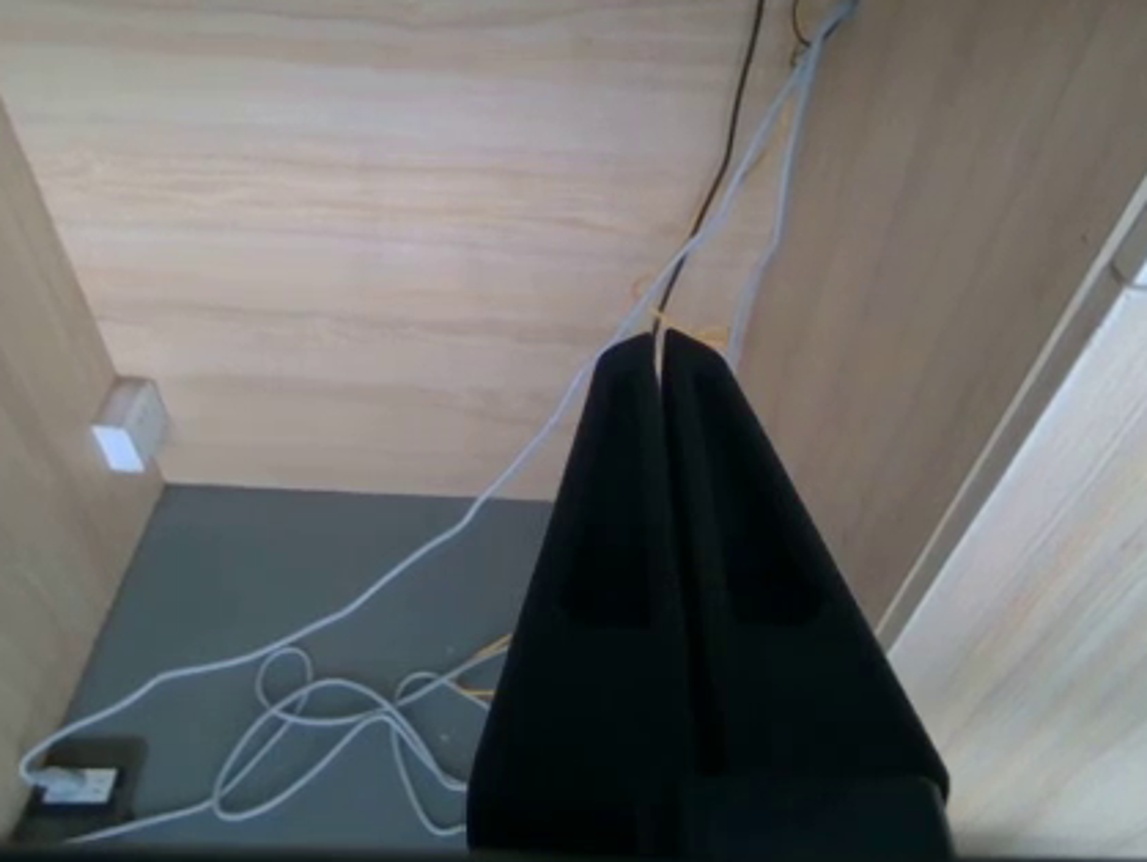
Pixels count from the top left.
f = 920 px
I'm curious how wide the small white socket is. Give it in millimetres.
79

